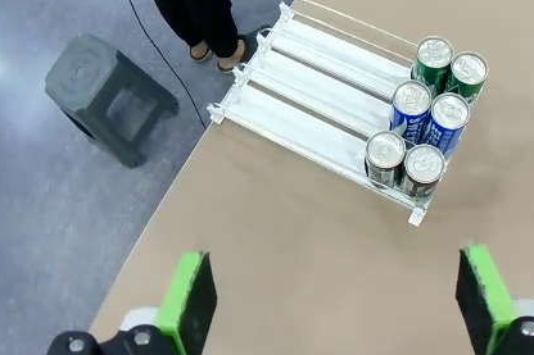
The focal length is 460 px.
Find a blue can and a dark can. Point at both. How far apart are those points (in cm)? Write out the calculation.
Blue can: pixel (410, 98), depth ≈ 59.6 cm
Dark can: pixel (384, 148), depth ≈ 59.0 cm
Gap in the image plane ≈ 7.3 cm
Depth gap = 59.6 - 59.0 = 0.6 cm
Distance = √(gap in the image plane² + depth gap²) = √(7.3² + 0.6²) = 7.3 cm
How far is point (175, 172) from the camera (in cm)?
167.6
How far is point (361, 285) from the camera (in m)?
0.640
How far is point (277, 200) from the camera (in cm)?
69.7
